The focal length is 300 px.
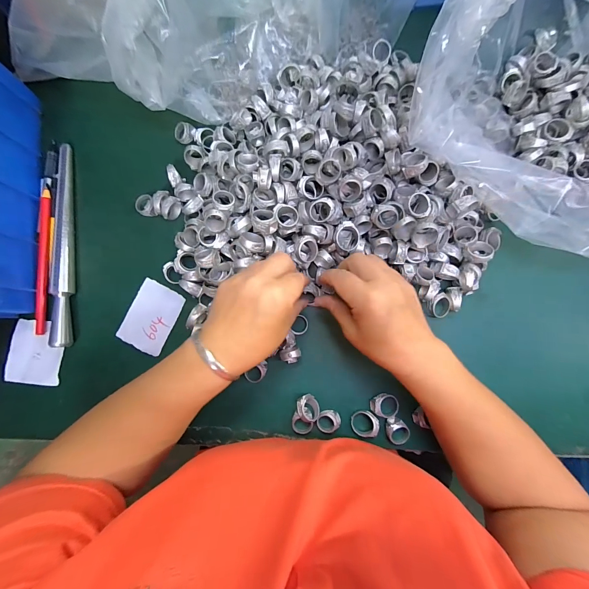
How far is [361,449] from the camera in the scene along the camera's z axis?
275mm

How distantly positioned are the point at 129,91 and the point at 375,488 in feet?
1.41

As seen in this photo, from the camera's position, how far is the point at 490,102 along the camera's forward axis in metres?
0.33

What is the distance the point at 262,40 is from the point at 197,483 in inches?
17.47

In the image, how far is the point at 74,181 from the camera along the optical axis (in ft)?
1.18

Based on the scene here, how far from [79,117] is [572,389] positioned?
672mm

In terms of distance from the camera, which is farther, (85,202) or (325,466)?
(85,202)

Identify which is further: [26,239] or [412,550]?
[26,239]

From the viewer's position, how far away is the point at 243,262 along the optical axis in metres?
0.29

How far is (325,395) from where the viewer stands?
0.33m

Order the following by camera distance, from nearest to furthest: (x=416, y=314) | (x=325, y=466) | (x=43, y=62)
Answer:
(x=325, y=466) → (x=416, y=314) → (x=43, y=62)

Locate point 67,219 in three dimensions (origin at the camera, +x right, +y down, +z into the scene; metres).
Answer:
(-0.266, -0.087, 0.345)

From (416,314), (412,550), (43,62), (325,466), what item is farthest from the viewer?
(43,62)

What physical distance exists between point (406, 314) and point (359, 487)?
0.14 meters

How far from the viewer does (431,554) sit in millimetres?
180

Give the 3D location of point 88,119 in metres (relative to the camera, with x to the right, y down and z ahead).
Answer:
(-0.255, -0.216, 0.365)

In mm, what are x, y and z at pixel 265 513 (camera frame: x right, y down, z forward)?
(-20, 146, 197)

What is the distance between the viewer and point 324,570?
0.17 metres

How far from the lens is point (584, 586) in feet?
0.57

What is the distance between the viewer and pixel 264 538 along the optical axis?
0.597 ft

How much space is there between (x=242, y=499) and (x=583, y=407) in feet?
1.27

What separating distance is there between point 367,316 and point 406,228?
0.409 ft
